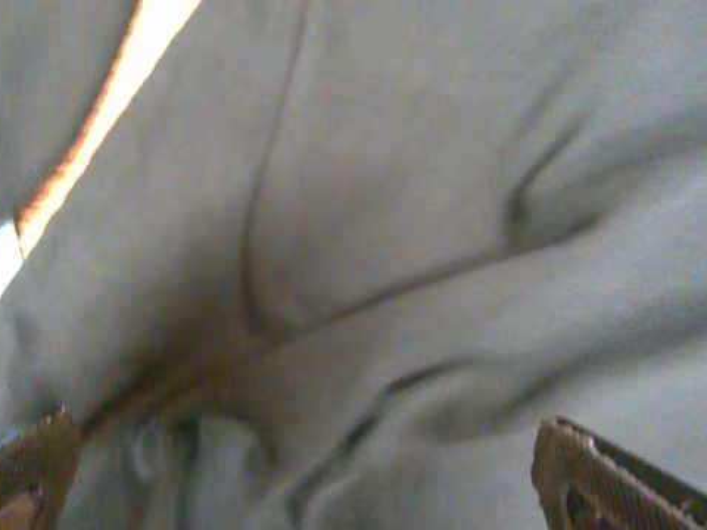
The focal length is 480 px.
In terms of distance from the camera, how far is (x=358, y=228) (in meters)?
0.15

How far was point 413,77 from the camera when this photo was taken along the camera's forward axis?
6.27 inches

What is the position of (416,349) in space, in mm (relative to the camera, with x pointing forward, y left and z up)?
(151, -19, -26)

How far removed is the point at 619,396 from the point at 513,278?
4.8cm

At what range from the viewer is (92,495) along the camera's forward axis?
5.56 inches

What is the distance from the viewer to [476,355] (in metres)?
0.15

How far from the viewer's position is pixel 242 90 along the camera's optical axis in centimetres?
15.6

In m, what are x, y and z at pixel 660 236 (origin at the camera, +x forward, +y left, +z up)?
(0.159, -0.096, 0.009)

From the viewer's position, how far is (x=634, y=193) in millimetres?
159

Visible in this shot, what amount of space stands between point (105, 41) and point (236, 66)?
0.04 m

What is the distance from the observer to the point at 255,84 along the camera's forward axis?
15.6cm

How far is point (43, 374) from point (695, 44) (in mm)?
236

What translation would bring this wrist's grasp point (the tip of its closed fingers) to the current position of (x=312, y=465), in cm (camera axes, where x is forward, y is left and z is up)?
(5.2, 0.3, -2.8)

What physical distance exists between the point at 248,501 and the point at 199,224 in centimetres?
8.8

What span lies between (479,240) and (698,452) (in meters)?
0.09

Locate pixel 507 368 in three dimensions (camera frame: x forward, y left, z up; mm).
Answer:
(152, -47, -32)

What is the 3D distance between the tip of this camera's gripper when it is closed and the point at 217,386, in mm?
62

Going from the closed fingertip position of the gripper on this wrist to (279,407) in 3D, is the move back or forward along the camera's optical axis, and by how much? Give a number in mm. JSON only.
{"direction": "forward", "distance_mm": 53}

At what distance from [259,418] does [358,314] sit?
0.04 meters

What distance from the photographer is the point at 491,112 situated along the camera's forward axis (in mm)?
160

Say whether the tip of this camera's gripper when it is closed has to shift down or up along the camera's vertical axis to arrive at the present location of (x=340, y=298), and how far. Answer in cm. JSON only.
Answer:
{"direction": "up", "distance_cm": 2.4}

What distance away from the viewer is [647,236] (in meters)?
0.16
